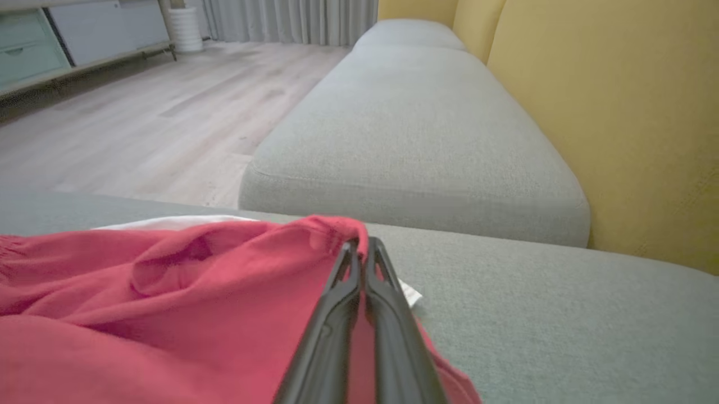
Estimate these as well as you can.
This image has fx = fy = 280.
The distance from the camera to point column 362, row 15 comes out to 9.2 feet.
Seen from the camera, of point column 233, row 37 and point column 421, row 240 the further one is point column 233, row 37.
The real-world distance between point column 217, row 71 and point column 362, row 15 is approximately 5.4 feet.
Given point column 338, row 22 and point column 576, row 47, the farther one from the lens is point column 338, row 22.
Measured from the camera, point column 318, row 22 is 9.5 feet away.
The distance of point column 421, row 240 from point column 318, row 22 is about 11.3 feet.
Point column 217, row 71 is at a depth of 6.8 feet.
